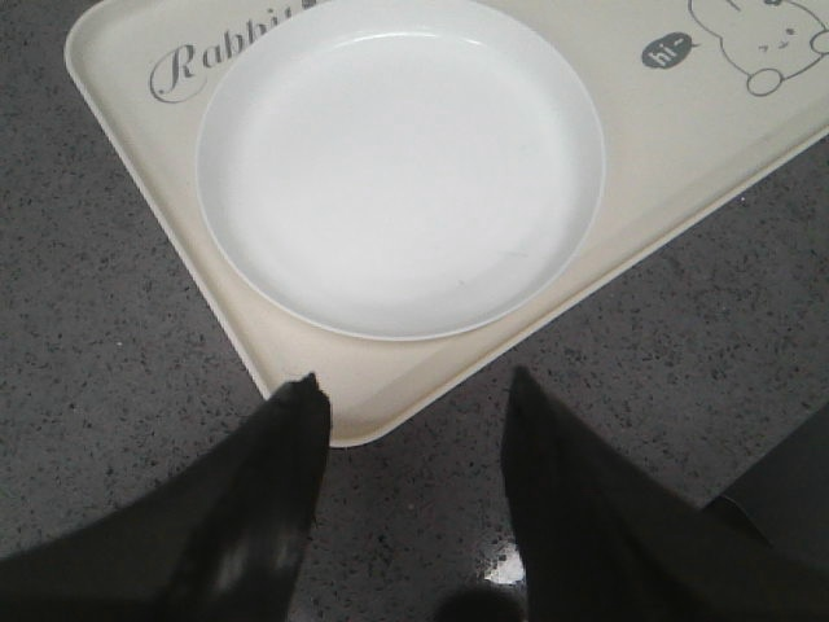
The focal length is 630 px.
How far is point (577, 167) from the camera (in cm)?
30.2
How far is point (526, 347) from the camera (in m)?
0.275
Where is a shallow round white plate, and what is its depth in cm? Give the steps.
Location: (402, 158)
Edge pixels: (197, 169), (604, 169)
Span in the image = 604 - 197 = 407 px
True span ≈ 18.5 cm
Depth = focal length × true span / span in the image = 630 × 18.5 / 407 = 28.6 cm
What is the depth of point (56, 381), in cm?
26.8
